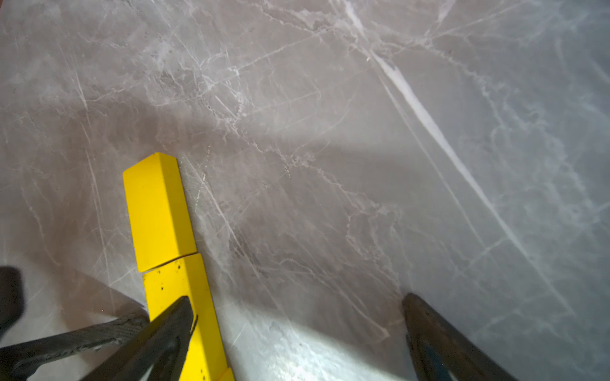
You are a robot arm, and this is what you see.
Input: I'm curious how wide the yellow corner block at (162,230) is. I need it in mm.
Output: ~34 mm
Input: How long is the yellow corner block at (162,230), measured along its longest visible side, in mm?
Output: ~61 mm
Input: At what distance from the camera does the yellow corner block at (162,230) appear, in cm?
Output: ~12.3 cm
